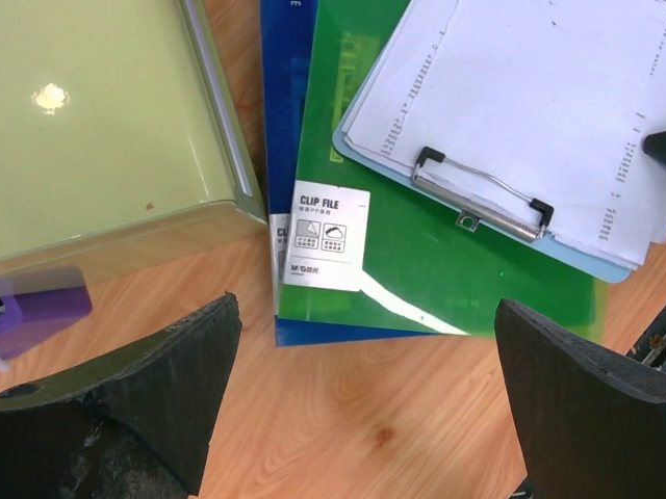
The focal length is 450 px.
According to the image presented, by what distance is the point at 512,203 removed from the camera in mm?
291

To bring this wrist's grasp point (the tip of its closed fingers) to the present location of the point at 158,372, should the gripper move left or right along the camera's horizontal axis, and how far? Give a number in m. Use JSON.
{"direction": "left", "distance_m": 0.047}

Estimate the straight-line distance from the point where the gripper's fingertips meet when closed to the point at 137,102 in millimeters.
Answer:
118

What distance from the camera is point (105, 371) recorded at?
8.8 centimetres

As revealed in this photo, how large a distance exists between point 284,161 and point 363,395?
0.192 m

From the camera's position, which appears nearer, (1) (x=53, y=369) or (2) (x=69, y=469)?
(2) (x=69, y=469)

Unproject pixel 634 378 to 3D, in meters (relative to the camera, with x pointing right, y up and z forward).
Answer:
(0.057, -0.024, 0.079)

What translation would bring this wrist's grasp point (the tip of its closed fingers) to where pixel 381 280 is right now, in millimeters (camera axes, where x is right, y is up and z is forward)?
(23, -3, 169)

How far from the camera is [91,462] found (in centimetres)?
7.3

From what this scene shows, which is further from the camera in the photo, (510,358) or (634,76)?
(634,76)

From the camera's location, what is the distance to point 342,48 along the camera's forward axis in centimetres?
31.9

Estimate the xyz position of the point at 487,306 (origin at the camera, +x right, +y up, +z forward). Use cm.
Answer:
(11.6, -4.2, 32.7)

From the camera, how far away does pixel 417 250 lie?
32.1cm

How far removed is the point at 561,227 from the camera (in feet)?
0.933

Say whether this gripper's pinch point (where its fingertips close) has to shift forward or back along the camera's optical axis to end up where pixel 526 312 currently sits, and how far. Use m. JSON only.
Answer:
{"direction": "back", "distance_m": 0.027}

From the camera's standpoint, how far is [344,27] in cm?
32.0

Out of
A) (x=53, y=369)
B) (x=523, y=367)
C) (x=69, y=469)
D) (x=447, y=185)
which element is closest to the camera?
(x=69, y=469)

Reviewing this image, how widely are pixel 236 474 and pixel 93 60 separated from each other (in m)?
0.308

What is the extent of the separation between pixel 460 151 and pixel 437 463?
24.9cm

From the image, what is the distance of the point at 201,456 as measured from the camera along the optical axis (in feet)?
0.392

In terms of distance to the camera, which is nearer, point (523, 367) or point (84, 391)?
point (84, 391)

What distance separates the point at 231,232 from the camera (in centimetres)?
29.3

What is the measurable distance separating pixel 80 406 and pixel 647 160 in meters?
0.351

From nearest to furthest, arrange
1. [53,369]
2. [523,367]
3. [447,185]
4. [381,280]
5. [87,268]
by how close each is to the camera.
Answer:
[523,367] → [87,268] → [447,185] → [381,280] → [53,369]

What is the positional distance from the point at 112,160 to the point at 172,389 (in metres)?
0.108

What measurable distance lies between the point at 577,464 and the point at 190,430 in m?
0.088

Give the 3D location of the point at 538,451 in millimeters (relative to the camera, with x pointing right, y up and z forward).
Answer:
(52, -51, 108)
